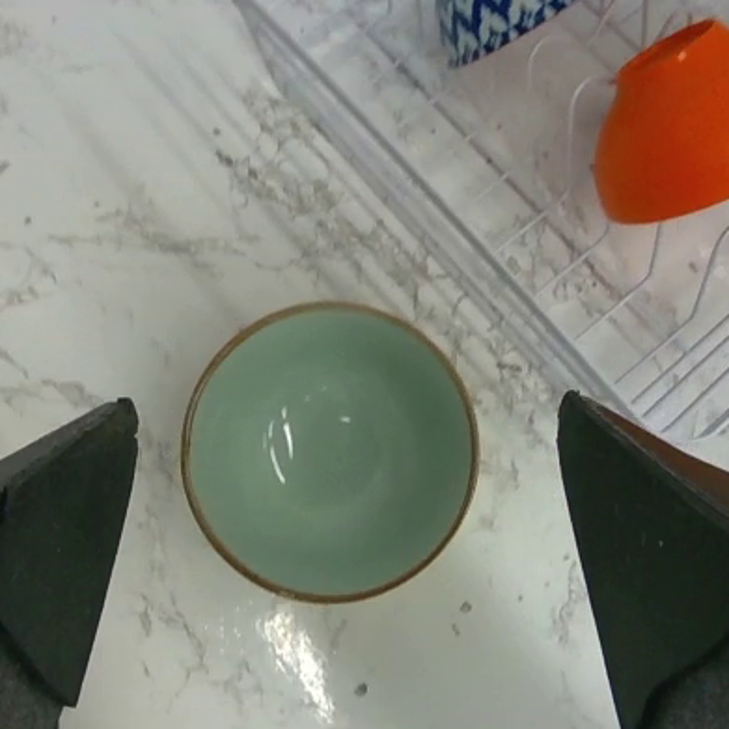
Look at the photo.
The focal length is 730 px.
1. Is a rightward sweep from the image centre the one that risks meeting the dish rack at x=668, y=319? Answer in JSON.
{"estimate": "yes"}
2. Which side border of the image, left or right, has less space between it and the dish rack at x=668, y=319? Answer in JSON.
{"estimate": "right"}
